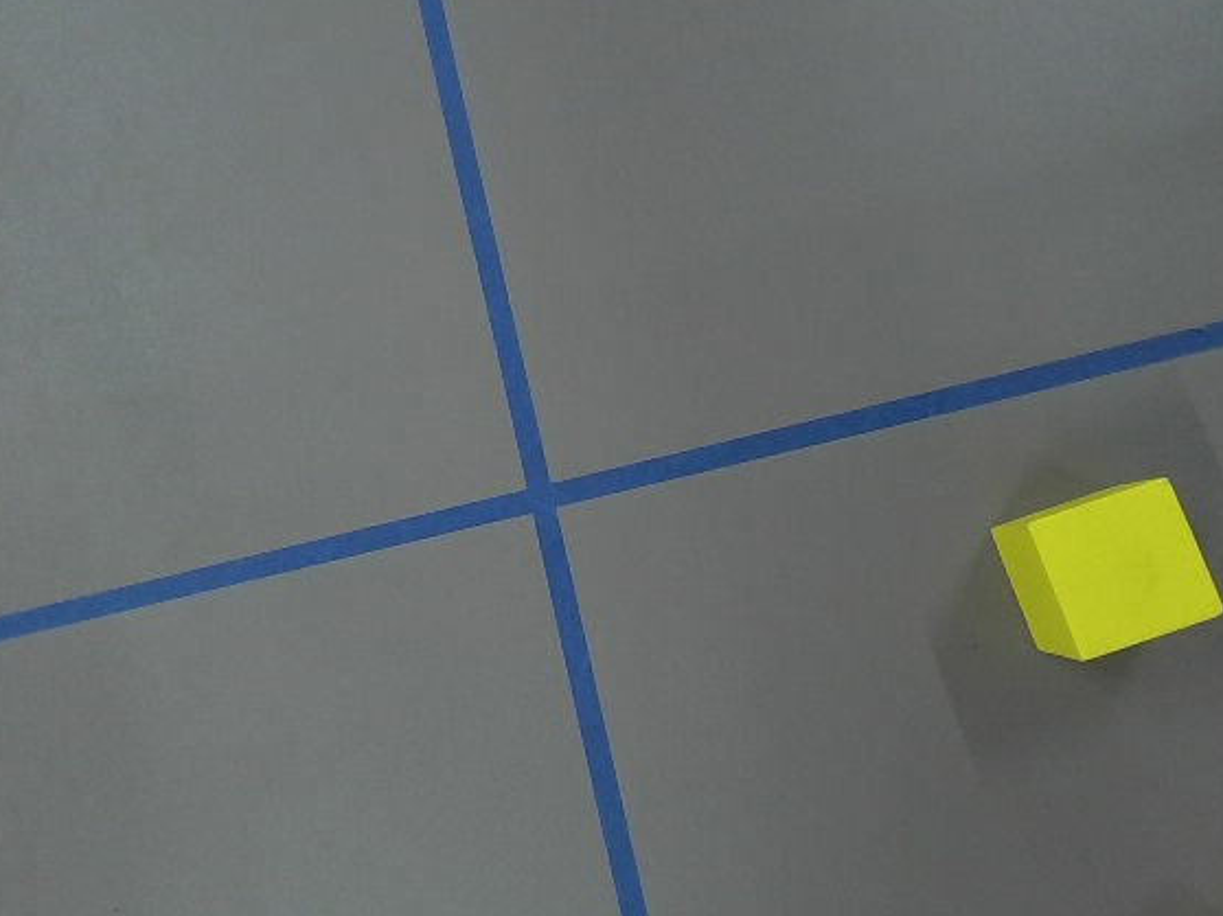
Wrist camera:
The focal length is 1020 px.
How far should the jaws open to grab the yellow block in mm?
65 millimetres
